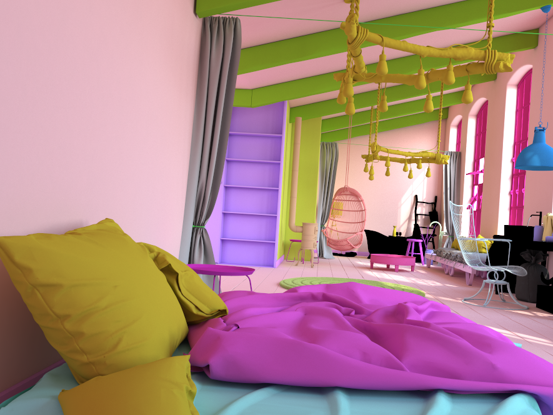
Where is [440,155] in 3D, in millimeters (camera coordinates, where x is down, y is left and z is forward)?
(-971, -3059, 10268)

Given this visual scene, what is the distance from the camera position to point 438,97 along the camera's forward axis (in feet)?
41.9

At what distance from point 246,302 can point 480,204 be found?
32.5ft

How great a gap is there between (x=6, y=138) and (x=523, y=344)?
3.99 metres

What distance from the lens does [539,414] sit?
2110mm

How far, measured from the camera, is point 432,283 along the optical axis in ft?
28.8

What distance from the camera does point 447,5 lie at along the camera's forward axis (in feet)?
22.3

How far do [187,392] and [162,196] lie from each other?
2663 millimetres

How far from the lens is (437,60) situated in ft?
28.8

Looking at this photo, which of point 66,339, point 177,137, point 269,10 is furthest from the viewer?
point 269,10

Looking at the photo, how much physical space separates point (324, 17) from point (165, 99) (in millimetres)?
2928

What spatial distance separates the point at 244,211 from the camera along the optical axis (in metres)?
10.0

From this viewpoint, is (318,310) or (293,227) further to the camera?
(293,227)

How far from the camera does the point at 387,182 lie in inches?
590

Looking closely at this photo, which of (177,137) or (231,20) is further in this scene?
(231,20)

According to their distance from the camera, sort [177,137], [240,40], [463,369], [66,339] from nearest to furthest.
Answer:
[66,339], [463,369], [177,137], [240,40]

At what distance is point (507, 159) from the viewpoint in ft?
32.9

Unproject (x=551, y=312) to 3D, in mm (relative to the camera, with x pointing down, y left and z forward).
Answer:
(1191, -3128, 6227)

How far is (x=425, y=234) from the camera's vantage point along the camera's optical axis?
14278mm

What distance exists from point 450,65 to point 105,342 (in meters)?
4.03

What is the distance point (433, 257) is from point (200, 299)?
9.41 m

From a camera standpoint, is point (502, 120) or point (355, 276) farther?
point (502, 120)

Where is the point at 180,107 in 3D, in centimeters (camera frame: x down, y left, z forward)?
(-85, 81, 474)
